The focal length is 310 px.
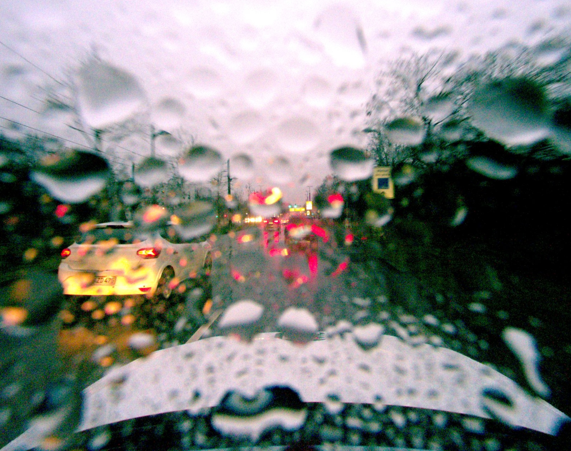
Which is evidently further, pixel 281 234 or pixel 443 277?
pixel 281 234

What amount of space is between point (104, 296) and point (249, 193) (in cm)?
4794

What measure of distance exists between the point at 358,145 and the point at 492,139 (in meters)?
8.46

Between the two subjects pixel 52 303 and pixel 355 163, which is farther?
pixel 355 163

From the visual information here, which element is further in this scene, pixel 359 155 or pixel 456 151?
pixel 456 151

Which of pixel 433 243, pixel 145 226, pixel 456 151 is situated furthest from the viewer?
pixel 456 151

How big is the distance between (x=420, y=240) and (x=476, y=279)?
8.33 m

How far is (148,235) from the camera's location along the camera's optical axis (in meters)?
5.08

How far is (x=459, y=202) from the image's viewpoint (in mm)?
18789

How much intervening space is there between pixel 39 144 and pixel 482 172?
29419 mm

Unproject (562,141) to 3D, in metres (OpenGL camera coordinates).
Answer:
(9.47, 2.83, -10.09)

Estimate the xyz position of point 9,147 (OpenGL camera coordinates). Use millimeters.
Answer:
(-7917, 2220, -9042)

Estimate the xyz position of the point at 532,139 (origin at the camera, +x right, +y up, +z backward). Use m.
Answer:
(9.56, 3.29, -11.46)

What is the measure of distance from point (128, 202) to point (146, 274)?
1.12 metres

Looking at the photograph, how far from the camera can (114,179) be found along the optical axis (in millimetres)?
32605

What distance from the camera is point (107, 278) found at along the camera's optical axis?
4527 millimetres

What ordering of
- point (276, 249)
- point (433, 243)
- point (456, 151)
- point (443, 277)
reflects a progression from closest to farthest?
point (443, 277), point (433, 243), point (276, 249), point (456, 151)

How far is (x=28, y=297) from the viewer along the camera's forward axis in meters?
4.56

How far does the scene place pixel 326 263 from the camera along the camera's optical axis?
16.0 metres

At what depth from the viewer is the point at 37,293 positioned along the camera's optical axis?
4.48 meters

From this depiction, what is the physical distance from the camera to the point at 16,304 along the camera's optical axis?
4.51 m

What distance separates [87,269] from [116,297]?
600 millimetres

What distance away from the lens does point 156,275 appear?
5160 millimetres
